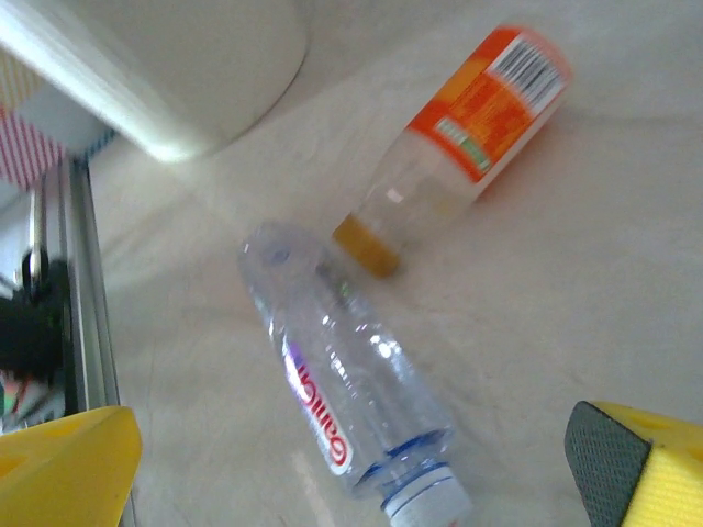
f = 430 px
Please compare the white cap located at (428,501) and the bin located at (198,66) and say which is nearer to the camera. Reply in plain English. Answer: The white cap is closer to the camera.
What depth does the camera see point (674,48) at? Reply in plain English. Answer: It's roughly 9.9 in from the lens.
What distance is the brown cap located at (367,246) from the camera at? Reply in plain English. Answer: 9.2 in, roughly.
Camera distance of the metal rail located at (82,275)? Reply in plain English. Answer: 16.9 in or so.
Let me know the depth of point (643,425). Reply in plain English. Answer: 3.0 in from the camera.
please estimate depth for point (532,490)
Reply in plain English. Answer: 7.2 in or so.
